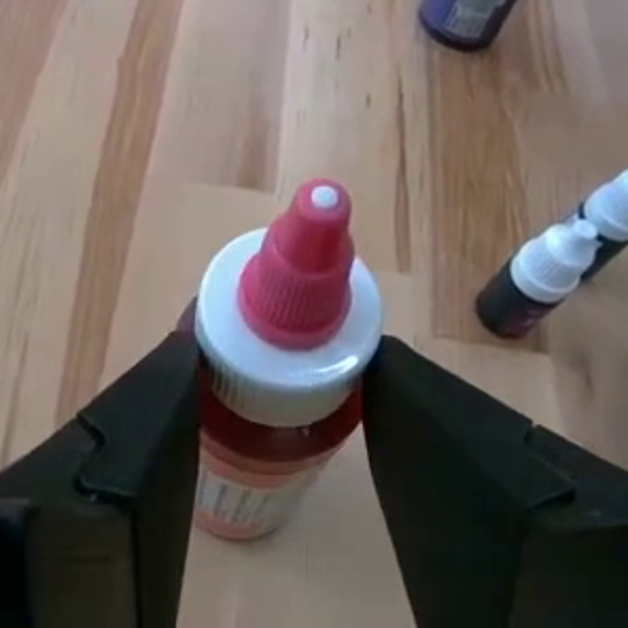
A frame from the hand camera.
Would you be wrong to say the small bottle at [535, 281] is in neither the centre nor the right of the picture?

Yes.

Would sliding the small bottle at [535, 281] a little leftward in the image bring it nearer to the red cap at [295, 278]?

Yes.

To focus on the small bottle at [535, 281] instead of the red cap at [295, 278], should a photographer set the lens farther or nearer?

Farther.

